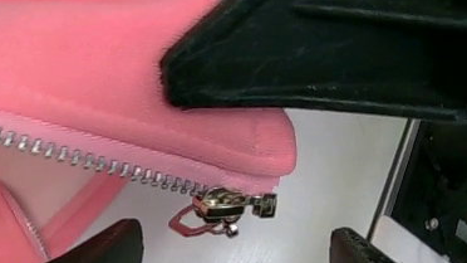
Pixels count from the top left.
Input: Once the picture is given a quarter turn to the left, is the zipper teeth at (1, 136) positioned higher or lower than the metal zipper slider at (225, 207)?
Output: Lower.
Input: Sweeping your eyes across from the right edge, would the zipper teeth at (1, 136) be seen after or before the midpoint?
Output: After.
